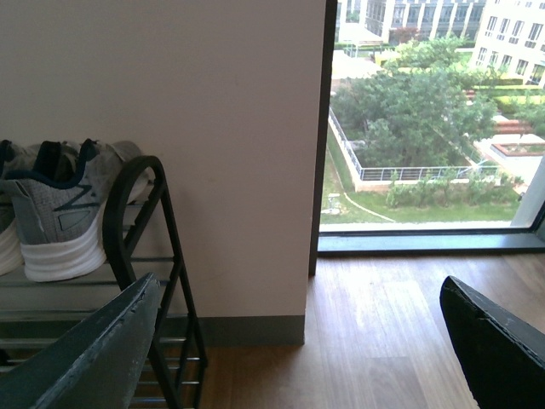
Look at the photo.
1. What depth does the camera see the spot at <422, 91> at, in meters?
Around 0.88 meters
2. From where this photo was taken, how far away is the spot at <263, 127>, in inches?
Around 21 inches
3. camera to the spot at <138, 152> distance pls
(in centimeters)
Around 52 centimeters
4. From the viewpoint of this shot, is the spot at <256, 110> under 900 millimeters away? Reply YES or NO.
YES
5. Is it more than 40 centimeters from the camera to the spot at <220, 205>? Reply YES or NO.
YES
